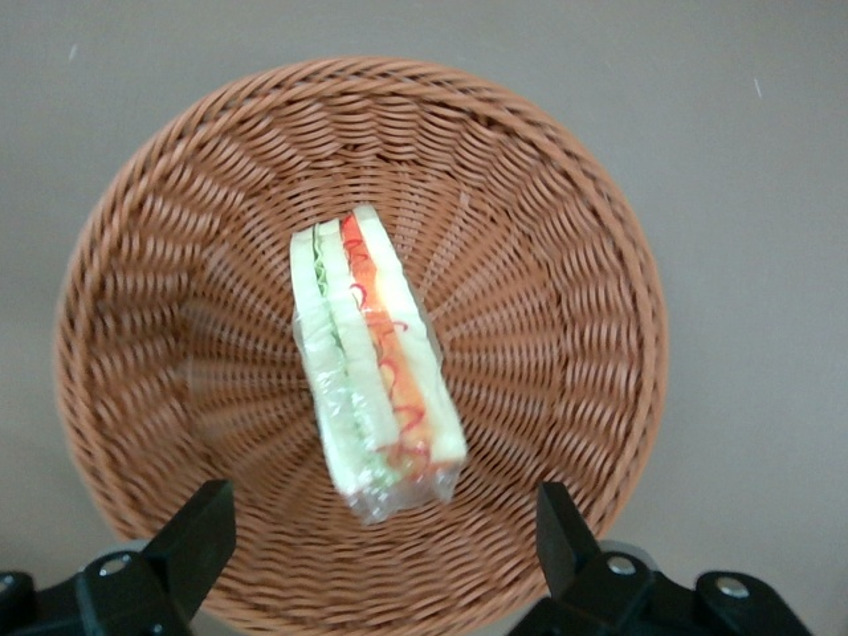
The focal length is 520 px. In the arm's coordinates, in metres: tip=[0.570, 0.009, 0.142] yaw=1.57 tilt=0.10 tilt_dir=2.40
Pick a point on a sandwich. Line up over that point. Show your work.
Sandwich: pixel (375, 380)
Spot straight below the gripper: (389, 476)
Error right in the picture ≈ -0.005 m
Error up in the picture ≈ 0.030 m
Picture right, in the arm's axes = (cos(yaw), sin(yaw)) = (cos(1.57), sin(1.57)) = (0.001, 1.000)
Picture up, in the arm's axes = (-sin(yaw), cos(yaw)) = (-1.000, 0.001)
Move = error right * picture right + error up * picture up = -0.005 * (0.001, 1.000) + 0.030 * (-1.000, 0.001) = (-0.030, -0.005) m
New position = tip + move = (0.570, 0.009) + (-0.030, -0.005) = (0.540, 0.004) m
Distance to move = sqrt((-0.030)^2 + (-0.005)^2) = 0.030 m
Already lined up (within 0.02 m)? 0.030 >= 0.02, so no
